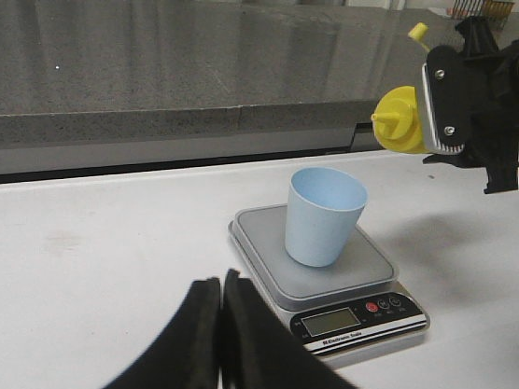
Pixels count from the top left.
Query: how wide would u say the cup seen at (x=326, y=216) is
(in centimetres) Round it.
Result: 7 centimetres
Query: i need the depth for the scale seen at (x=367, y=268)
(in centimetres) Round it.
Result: 48 centimetres
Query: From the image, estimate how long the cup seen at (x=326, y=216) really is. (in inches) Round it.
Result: 4 inches
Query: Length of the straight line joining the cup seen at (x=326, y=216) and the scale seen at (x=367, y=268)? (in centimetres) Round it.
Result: 10 centimetres
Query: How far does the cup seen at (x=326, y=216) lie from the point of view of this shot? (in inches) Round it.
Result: 16 inches
